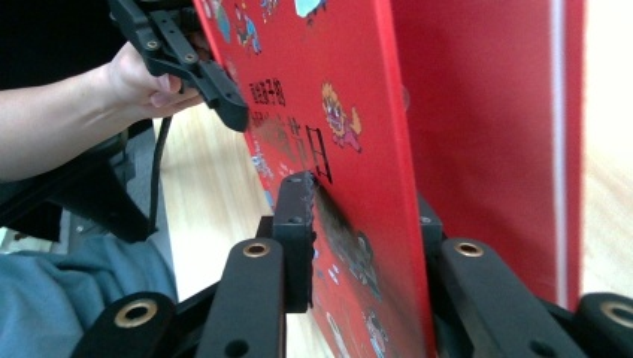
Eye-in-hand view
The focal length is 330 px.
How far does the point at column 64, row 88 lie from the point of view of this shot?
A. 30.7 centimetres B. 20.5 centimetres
A
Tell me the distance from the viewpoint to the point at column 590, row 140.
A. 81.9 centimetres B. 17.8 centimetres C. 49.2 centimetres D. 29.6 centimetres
D
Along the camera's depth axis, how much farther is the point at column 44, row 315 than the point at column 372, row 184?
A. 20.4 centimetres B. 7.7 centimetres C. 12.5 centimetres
A
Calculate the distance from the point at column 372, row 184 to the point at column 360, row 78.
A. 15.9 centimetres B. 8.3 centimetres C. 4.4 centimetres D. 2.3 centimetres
D
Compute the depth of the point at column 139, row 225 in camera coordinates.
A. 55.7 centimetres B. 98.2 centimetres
A
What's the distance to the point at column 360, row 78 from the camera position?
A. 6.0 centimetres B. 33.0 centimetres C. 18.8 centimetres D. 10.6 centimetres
A
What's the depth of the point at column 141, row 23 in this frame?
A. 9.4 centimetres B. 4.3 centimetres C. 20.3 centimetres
C
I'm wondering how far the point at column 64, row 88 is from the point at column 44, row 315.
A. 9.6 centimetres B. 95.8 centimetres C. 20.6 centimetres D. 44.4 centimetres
C
